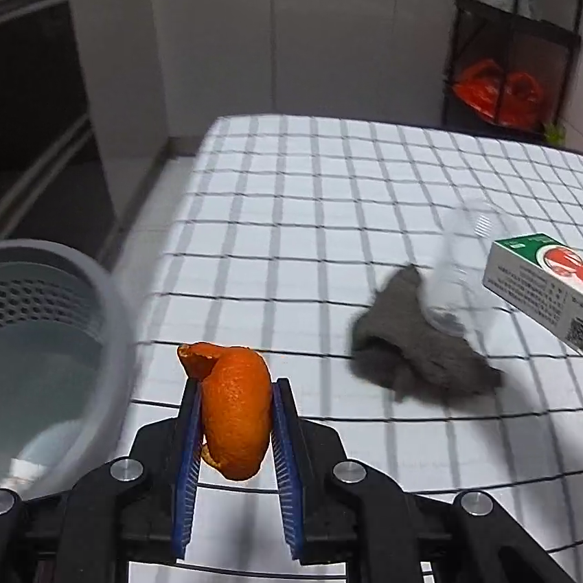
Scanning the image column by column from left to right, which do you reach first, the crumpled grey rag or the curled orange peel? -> the curled orange peel
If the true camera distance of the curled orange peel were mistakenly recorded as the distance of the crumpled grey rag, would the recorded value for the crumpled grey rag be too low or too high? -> too low
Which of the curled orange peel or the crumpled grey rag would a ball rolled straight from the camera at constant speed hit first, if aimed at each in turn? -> the curled orange peel
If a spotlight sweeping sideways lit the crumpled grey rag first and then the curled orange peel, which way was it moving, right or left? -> left
